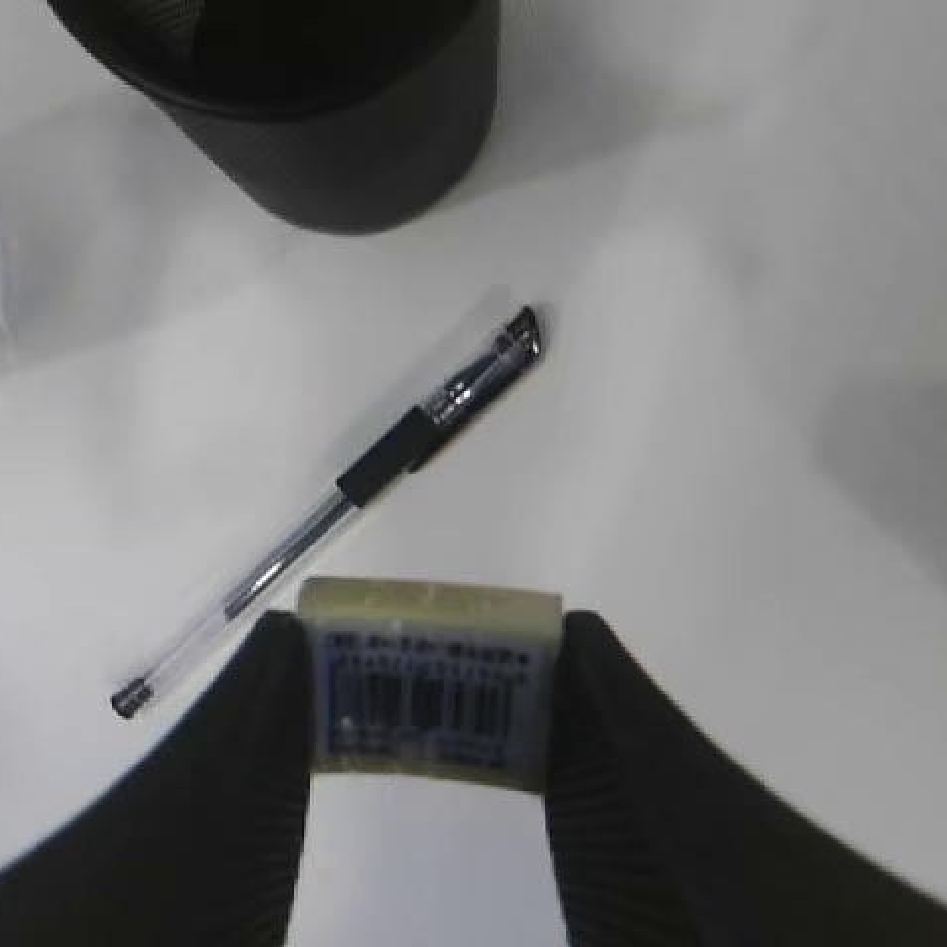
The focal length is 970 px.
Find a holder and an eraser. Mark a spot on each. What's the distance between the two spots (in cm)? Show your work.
Holder: pixel (312, 109), depth ~ 15.9 cm
Eraser: pixel (429, 673), depth ~ 11.1 cm
Gap across the image ~ 8.3 cm
Depth gap = 15.9 - 11.1 = 4.8 cm
Straight-line distance = sqrt(gap across the image**2 + depth gap**2) = sqrt(8.3**2 + 4.8**2) = 9.6 cm
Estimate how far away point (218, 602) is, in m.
0.263
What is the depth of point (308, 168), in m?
0.192
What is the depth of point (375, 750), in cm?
11.3
